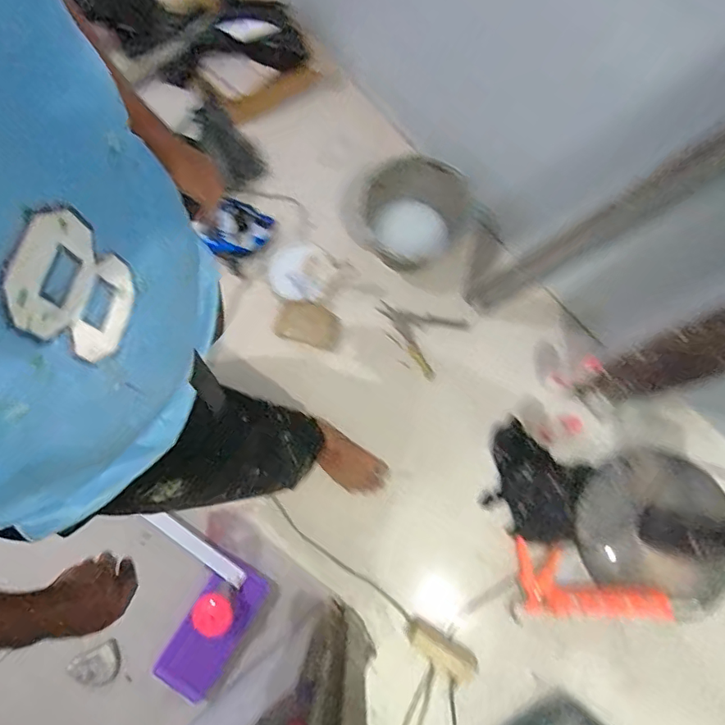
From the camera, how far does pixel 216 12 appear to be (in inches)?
58.60

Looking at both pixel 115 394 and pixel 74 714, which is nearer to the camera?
pixel 115 394

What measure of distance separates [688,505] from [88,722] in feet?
5.054

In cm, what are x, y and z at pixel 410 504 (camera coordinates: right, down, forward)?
(11.6, 34.4, 122.5)

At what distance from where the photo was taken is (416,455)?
1258 mm

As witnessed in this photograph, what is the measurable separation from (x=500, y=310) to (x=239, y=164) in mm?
809

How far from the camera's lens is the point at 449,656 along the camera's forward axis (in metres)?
1.111

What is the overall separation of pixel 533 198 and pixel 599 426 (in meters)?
0.568

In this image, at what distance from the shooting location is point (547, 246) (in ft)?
4.102

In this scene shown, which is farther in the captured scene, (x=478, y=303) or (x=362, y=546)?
(x=478, y=303)

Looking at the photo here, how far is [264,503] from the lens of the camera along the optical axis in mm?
1224

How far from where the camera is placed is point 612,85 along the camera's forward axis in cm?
82.8

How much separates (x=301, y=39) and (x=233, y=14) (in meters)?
0.203

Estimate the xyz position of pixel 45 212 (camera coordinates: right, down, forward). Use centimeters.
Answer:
(-13.6, -6.4, 21.7)

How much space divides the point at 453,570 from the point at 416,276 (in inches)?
29.18

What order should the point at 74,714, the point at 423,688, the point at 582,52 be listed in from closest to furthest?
the point at 582,52
the point at 423,688
the point at 74,714

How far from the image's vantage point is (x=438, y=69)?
109.0cm

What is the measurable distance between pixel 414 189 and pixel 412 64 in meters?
0.305

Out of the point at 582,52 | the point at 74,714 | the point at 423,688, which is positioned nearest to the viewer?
the point at 582,52

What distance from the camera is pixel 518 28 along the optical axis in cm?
84.8

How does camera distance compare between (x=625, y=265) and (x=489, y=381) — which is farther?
(x=489, y=381)

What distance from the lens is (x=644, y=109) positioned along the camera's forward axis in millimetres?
830

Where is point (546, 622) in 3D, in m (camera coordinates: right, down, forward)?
(0.409, 0.578, 1.126)
